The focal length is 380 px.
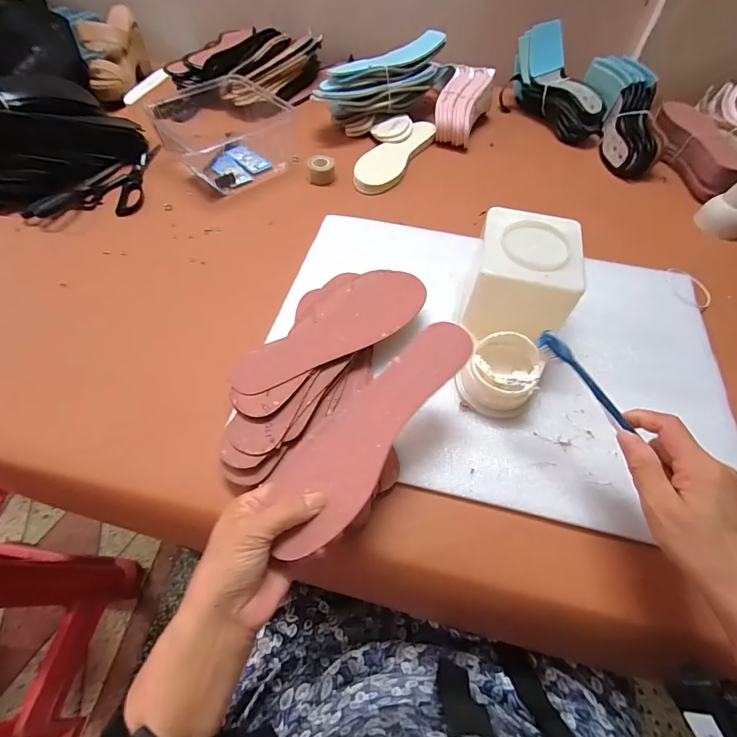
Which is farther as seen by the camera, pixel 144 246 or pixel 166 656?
pixel 144 246

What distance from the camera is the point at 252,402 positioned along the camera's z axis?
362mm

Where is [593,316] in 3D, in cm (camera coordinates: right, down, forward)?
(28.5, -6.5, 48.5)

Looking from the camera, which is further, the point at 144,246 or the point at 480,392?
the point at 144,246

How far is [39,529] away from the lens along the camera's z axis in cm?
108.1

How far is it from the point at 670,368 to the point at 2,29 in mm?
1302

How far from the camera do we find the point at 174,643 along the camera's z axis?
232mm

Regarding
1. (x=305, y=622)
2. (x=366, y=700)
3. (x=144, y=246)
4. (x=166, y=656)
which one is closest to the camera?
(x=166, y=656)

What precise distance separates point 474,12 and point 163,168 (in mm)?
693

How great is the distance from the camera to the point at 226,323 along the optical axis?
0.538 metres

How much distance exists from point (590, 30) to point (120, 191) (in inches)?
39.27

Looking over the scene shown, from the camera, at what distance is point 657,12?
0.716m

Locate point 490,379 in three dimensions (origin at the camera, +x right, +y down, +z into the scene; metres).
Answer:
(0.123, 0.011, 0.385)

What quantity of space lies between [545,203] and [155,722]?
693mm

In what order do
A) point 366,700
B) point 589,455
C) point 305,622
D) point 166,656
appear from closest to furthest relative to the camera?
point 166,656 < point 366,700 < point 589,455 < point 305,622

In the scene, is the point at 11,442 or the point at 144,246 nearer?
the point at 11,442

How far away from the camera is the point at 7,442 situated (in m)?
0.400

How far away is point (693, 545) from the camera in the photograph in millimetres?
253

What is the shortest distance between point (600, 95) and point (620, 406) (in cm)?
62.5

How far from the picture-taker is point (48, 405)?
43.5cm

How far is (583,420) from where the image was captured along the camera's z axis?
402 millimetres

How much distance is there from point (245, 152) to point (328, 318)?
1.446ft

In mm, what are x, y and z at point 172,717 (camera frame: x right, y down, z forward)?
(-113, 201, 220)
